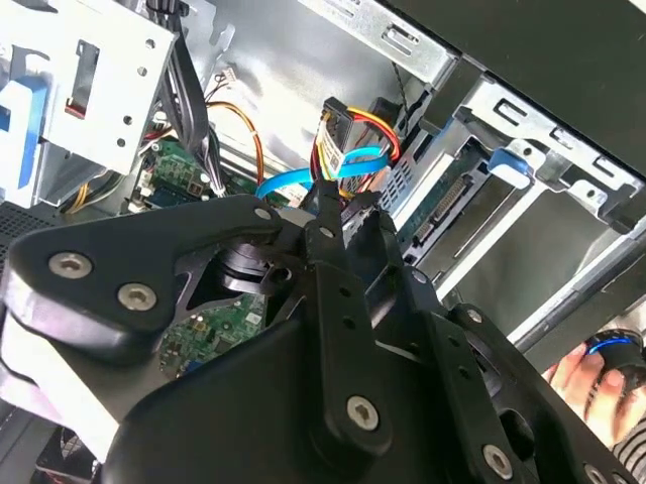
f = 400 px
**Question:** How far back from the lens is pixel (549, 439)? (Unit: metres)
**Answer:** Pixel (549, 439) sits about 0.085m away.

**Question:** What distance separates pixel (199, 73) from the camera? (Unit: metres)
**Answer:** 0.237m.

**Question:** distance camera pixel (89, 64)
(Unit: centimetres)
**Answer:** Pixel (89, 64) sits about 14.3cm away.

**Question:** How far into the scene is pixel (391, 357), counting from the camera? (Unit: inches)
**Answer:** Close to 3.5in.

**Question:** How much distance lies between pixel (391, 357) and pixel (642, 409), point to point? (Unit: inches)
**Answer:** Looks like 18.9in.

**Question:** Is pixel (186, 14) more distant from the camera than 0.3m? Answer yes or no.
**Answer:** no

